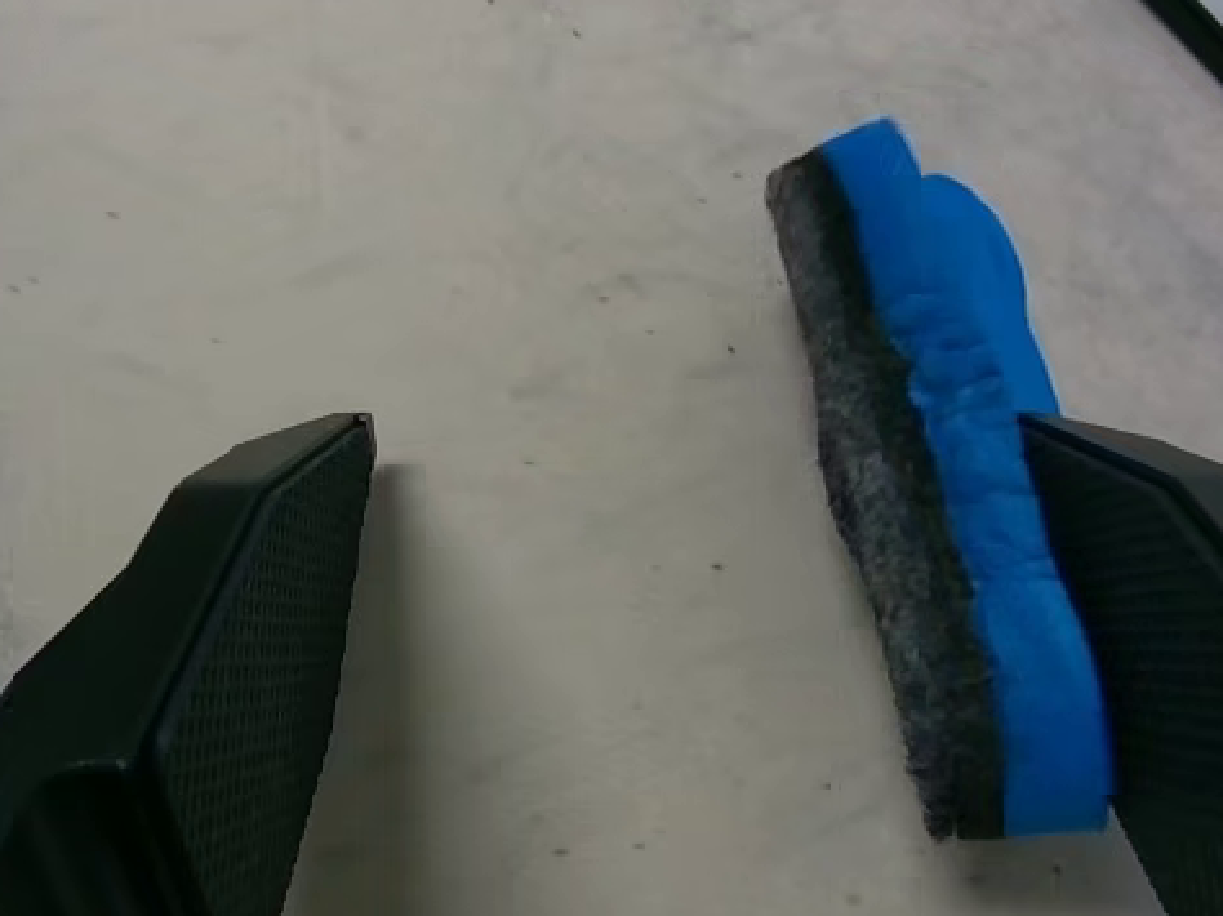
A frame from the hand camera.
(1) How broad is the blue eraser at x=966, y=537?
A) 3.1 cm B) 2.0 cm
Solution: B) 2.0 cm
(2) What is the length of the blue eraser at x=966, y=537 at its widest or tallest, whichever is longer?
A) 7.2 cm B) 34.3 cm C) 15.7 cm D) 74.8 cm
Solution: A) 7.2 cm
